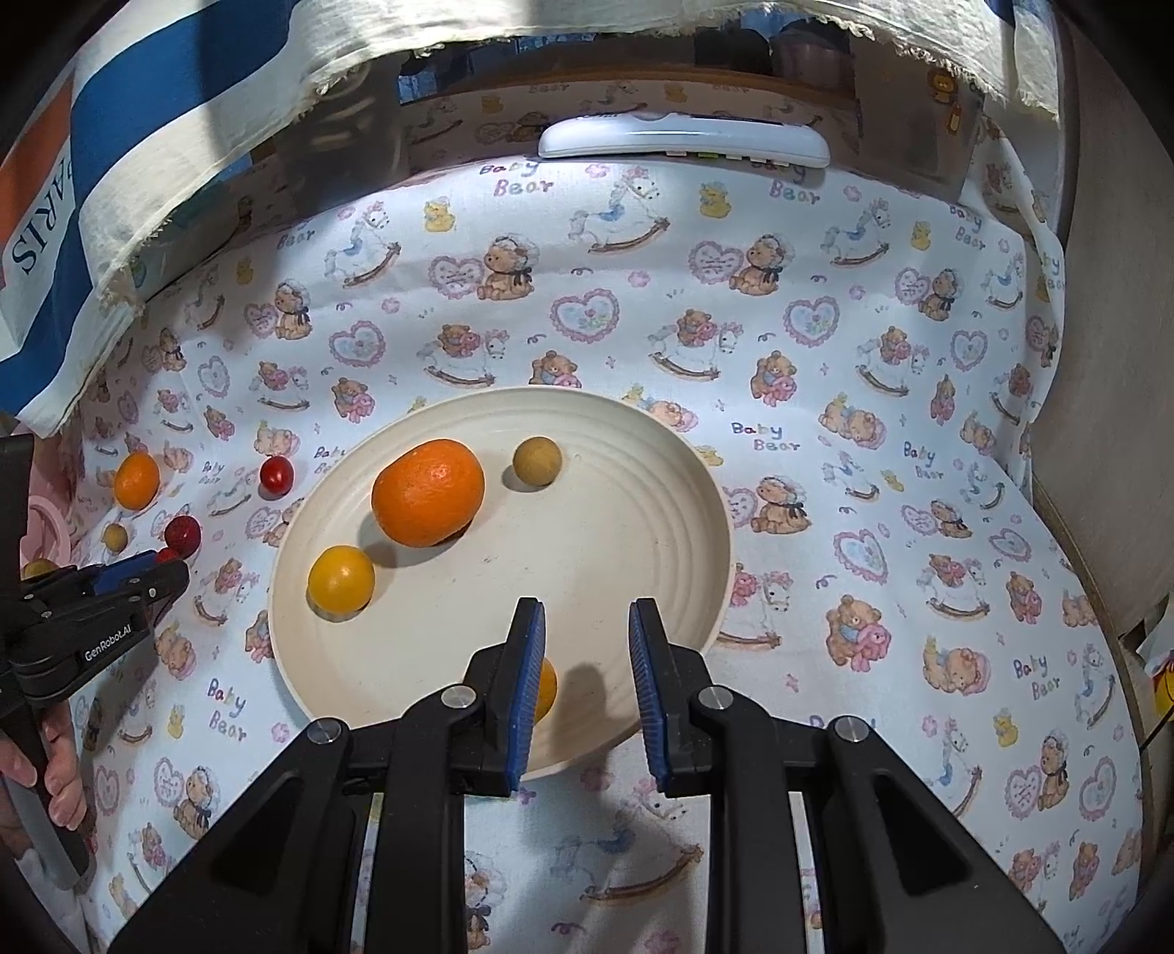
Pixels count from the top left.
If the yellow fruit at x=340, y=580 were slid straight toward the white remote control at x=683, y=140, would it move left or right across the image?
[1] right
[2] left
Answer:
[1]
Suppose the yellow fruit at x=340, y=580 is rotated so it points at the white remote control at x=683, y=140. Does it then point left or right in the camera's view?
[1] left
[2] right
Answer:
[2]
